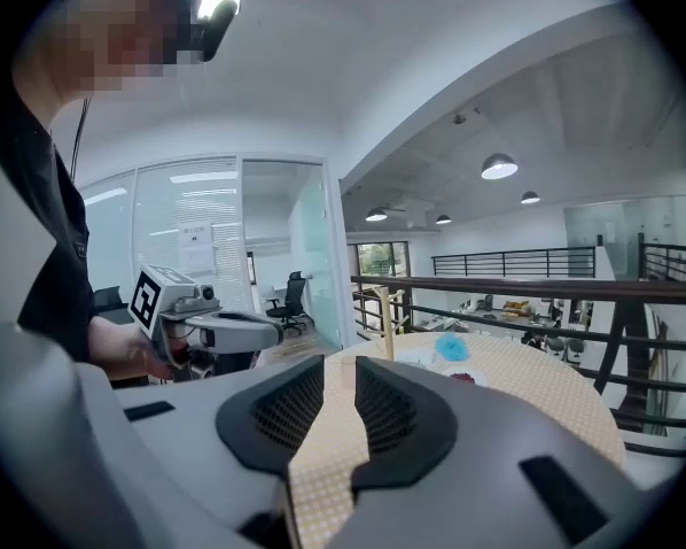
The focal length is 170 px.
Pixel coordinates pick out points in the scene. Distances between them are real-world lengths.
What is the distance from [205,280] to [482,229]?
722.3 cm

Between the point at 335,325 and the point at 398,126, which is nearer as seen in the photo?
the point at 398,126

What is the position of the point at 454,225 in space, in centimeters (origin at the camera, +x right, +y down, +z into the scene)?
(430.8, -187.5, 589.4)

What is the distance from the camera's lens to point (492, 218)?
4.530m

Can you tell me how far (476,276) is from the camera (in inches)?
217.35

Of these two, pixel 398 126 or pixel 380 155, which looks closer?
pixel 398 126

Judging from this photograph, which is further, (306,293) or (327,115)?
(306,293)

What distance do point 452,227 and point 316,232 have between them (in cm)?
603.8

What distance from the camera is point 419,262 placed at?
22.640 feet

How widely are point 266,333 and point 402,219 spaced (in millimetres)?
5245

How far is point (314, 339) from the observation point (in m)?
2.799

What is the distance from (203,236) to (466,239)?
23.878 ft

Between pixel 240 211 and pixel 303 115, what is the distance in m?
1.442

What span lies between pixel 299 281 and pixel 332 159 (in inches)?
86.64

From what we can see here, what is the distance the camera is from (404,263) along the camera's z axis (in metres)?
6.996

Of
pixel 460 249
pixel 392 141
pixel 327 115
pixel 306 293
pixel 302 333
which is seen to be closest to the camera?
pixel 392 141

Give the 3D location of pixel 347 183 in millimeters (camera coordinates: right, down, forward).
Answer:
(51, -1124, 1991)

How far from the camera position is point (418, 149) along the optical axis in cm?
320.3

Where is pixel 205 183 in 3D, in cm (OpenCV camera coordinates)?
(-131.7, -87.9, 129.2)

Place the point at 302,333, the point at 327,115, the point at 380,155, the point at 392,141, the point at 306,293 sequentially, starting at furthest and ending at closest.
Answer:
1. the point at 306,293
2. the point at 302,333
3. the point at 327,115
4. the point at 380,155
5. the point at 392,141

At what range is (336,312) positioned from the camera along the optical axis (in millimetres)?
2015

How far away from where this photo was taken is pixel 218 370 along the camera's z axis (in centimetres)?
18.5

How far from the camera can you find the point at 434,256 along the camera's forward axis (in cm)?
702.3
